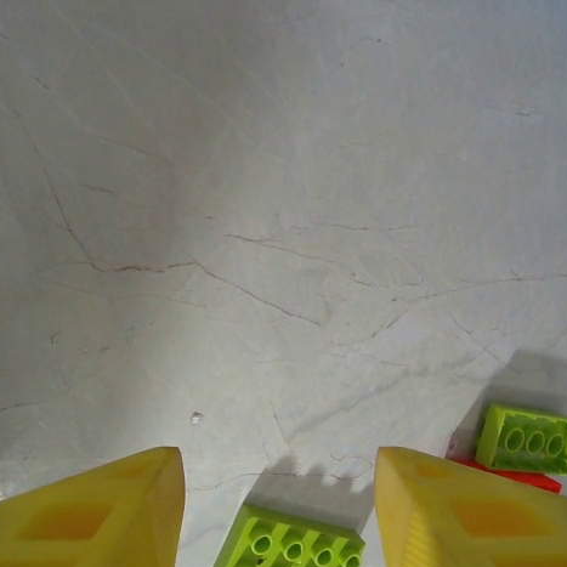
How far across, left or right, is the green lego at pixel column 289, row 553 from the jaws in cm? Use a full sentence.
I need to move sideways to line up with the green lego at pixel column 289, row 553, and the move is 0.6 cm right.

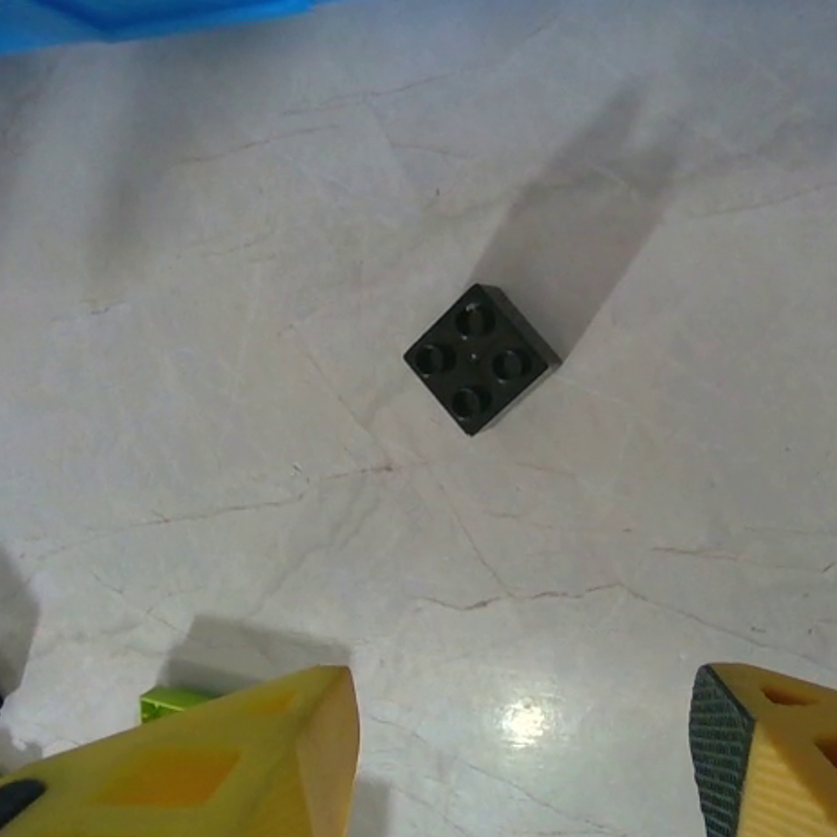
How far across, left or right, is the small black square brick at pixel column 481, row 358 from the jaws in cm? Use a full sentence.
I need to move sideways to line up with the small black square brick at pixel column 481, row 358, and the move is 1.1 cm left.

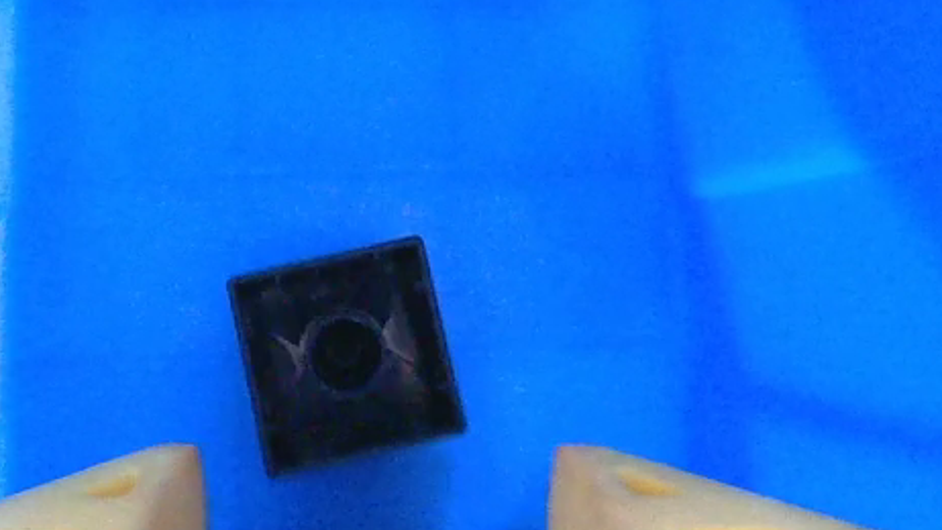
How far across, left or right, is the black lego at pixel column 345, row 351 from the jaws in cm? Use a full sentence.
I need to move sideways to line up with the black lego at pixel column 345, row 351, and the move is 0.5 cm left.

